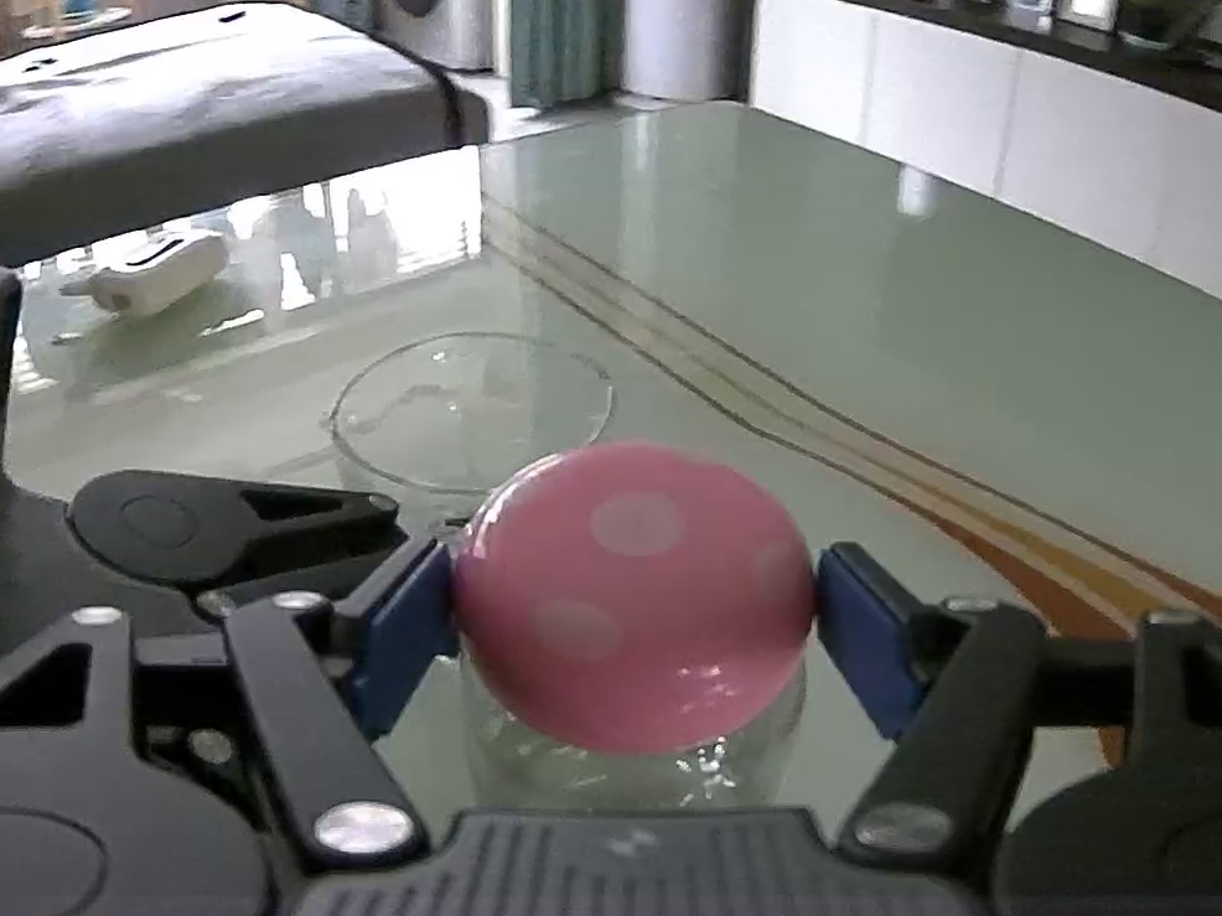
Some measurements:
Operator: Can you tell whether the pink dotted cap seen at column 630, row 586 is broader than 2.2cm? Format: JSON
Robot: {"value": true}
Operator: What's the camera depth reading for the pink dotted cap seen at column 630, row 586 (centimeters)? Format: JSON
Robot: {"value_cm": 12.1}
